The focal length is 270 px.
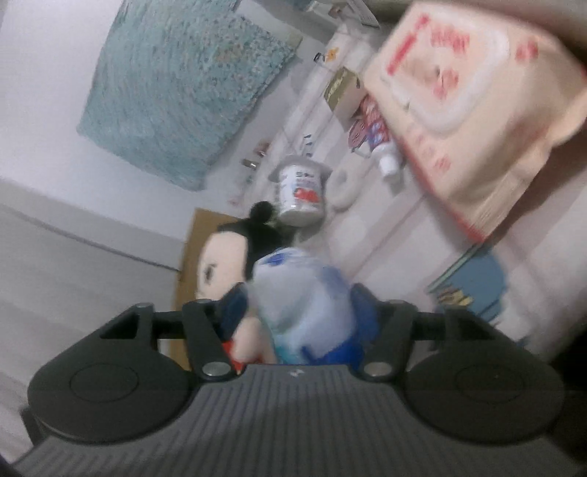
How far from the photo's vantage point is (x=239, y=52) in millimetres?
1339

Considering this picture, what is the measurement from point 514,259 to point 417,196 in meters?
0.091

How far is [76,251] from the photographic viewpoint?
1.379m

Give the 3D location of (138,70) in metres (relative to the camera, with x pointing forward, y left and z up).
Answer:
(1.300, 0.988, 0.996)

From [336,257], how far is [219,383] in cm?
20.9

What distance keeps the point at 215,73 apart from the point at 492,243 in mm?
1701

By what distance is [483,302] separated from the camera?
11.8cm

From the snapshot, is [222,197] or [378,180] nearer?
[378,180]

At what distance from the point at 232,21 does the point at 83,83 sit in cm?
109.4

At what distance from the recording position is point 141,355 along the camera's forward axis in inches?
2.37

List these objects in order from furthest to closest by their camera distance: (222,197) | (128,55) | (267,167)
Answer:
(222,197) > (128,55) > (267,167)

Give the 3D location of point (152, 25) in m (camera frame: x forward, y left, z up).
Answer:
(1.117, 0.851, 1.200)

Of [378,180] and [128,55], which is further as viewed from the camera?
[128,55]

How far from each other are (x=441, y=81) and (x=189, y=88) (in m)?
1.716

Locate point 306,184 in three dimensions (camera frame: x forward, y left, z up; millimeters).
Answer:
(307, -11, 51)

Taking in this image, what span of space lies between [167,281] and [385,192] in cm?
173.8

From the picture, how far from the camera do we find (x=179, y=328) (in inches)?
3.35

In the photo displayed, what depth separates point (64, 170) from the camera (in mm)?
1353

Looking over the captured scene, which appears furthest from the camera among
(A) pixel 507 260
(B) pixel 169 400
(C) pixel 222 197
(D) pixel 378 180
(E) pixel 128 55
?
(C) pixel 222 197

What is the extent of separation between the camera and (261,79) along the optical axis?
4.838 feet

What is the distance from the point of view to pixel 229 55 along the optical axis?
1.342m

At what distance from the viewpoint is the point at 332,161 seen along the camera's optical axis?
312 millimetres
